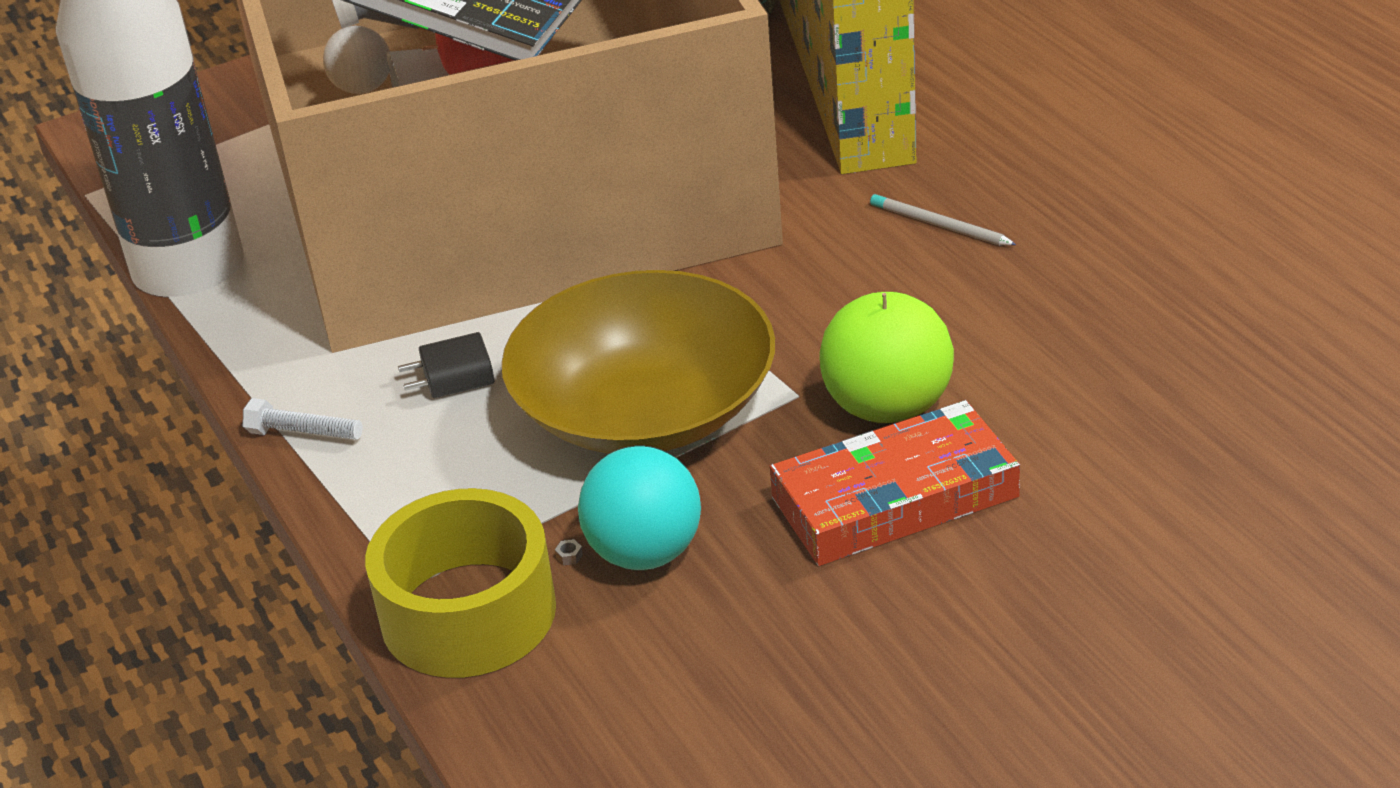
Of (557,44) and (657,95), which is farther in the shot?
(557,44)

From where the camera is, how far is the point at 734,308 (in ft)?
4.20

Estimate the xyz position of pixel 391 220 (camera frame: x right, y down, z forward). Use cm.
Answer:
(-18.8, -10.6, 129.1)

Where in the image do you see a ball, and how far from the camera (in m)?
(356, 59), 1.477 m

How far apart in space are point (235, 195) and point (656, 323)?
1.196 feet

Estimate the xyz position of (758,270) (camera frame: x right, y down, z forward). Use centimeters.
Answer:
(3.8, -8.0, 137.0)

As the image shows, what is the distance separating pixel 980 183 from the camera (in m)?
1.43

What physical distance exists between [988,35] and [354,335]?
0.55 metres

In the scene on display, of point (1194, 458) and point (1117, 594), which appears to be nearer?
point (1117, 594)

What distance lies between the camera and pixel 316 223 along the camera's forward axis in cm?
127.6

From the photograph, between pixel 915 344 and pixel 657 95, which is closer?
pixel 915 344

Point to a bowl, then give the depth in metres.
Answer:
(639,359), 1.298 metres

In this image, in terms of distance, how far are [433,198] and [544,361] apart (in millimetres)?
122

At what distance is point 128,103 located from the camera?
130.5 centimetres

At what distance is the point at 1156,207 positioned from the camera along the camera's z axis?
138.9cm

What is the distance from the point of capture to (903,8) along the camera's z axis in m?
1.38

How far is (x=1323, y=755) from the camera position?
3.355 feet

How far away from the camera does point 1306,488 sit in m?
1.17

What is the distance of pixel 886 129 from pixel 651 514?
424 mm
